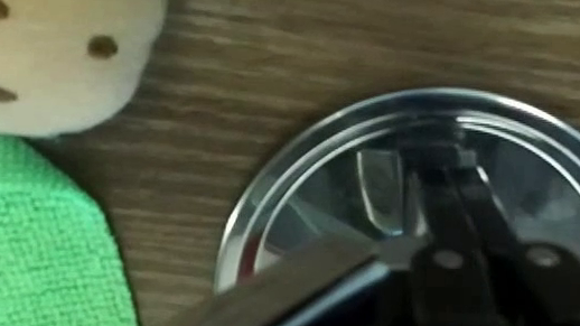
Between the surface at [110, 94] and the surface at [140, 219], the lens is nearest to the surface at [110, 94].
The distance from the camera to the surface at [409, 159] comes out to 7.0 inches.
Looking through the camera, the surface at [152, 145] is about 7.2 inches away.
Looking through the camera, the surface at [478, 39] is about 6.8 inches away.
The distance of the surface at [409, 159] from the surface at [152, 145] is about 2.2 inches.
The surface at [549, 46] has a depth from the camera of 6.8 inches.
